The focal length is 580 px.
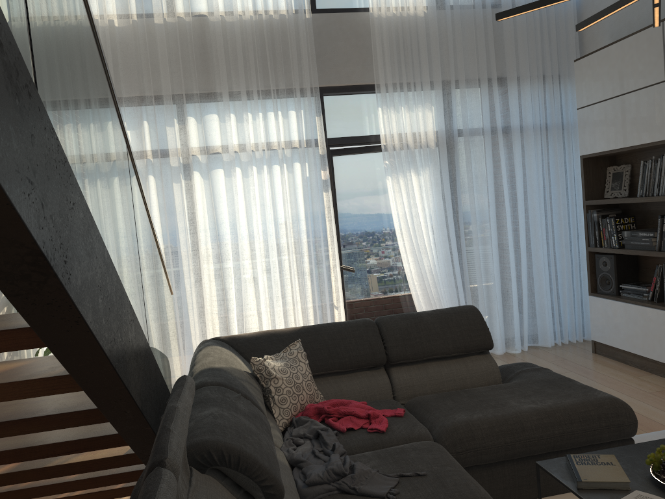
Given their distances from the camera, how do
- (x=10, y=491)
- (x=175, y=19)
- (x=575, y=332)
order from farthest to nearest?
(x=575, y=332)
(x=175, y=19)
(x=10, y=491)

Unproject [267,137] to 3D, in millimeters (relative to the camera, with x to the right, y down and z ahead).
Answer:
(-529, -917, 4715)

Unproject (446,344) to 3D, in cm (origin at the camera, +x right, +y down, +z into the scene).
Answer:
(65, 54, 330)

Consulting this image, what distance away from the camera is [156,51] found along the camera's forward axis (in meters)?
4.57

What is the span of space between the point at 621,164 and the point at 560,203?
0.59 m

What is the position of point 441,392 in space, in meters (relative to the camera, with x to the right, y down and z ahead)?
(0.61, 0.80, 3.21)

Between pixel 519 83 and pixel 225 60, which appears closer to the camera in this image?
pixel 225 60

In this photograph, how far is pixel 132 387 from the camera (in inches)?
60.7

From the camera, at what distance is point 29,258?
0.92 metres

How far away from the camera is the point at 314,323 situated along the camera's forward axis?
190 inches

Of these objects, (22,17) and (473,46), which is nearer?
(22,17)

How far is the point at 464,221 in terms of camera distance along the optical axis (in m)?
5.15

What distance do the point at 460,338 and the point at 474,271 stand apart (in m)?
1.91

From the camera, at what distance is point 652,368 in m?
4.28

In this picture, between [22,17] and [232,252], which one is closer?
[22,17]

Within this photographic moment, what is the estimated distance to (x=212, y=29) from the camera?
4581mm

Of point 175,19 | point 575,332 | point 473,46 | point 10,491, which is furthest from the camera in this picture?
point 575,332

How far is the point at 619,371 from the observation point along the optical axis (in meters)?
4.42

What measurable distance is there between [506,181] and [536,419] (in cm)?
286

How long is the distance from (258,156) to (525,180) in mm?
2401

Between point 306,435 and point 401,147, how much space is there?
2.95 m

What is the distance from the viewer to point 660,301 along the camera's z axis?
4258 millimetres

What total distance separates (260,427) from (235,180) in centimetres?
289
